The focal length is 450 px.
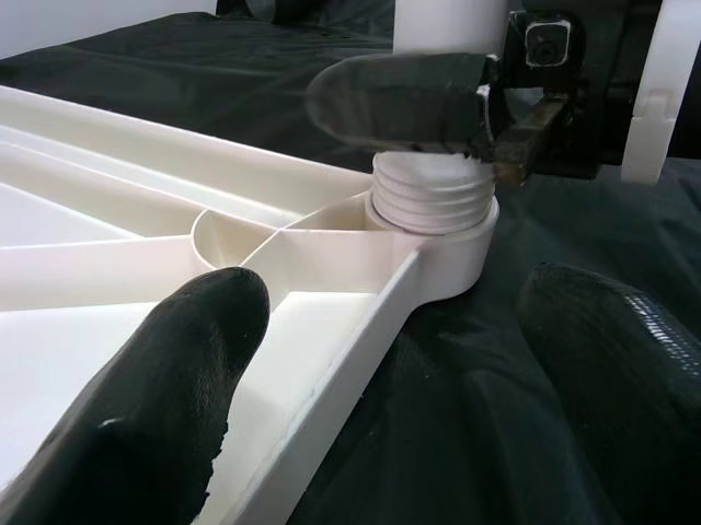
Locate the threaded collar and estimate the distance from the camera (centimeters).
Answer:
(428, 201), 17.3 centimeters

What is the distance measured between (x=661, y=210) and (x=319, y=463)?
0.772 ft

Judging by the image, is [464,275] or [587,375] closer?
[587,375]

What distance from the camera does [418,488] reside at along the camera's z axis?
0.140m

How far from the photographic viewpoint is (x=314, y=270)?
19.6cm

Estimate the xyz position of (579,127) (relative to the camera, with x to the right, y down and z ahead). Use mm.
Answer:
(67, -40, 130)

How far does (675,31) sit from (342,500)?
0.154 m

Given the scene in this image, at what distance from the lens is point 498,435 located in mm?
151

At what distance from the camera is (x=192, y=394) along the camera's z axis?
2.51 inches

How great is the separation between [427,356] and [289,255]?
0.071 m

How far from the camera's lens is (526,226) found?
9.60 inches

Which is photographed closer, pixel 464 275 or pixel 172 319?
pixel 172 319

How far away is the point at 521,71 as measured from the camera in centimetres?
13.1

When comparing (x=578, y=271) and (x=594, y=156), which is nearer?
(x=578, y=271)

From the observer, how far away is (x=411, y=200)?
175 millimetres

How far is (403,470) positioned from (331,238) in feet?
0.304

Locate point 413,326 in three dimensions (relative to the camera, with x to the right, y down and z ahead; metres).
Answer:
(0.026, 0.027, 0.192)

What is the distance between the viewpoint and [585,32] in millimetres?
119
